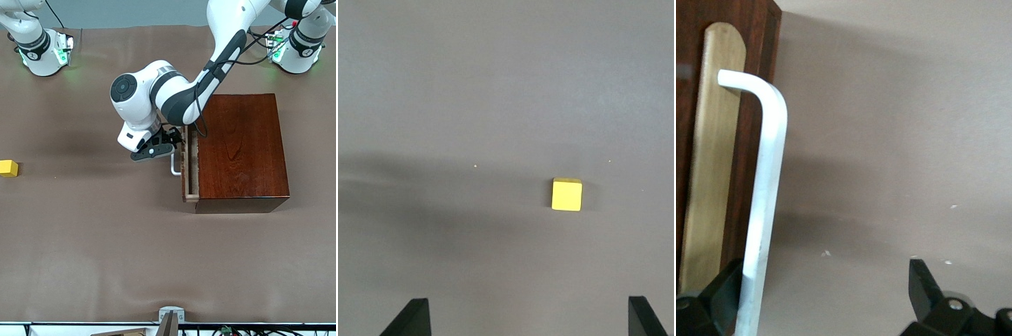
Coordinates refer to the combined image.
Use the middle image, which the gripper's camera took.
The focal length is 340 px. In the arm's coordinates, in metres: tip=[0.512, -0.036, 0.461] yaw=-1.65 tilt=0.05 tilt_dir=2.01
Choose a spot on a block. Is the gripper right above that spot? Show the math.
Block: pixel (567, 194)
Spot straight below the gripper: (554, 180)
Offset right in the picture ≈ 0.021 m
Offset up in the picture ≈ -0.023 m
Picture right, in the arm's axes = (cos(yaw), sin(yaw)) = (cos(-1.65), sin(-1.65)) = (-0.079, -0.997)
Picture up, in the arm's axes = (-sin(yaw), cos(yaw)) = (0.997, -0.079)
Move = offset right * picture right + offset up * picture up = 0.021 * (-0.079, -0.997) + (-0.023) * (0.997, -0.079) = (-0.025, -0.019) m
Goal = tip + move = (0.512, -0.036) + (-0.025, -0.019) = (0.487, -0.055) m
Distance to move = sqrt((-0.025)^2 + (-0.019)^2) = 0.031 m
Lined up (within 0.02 m)? 0.031 >= 0.02, so no
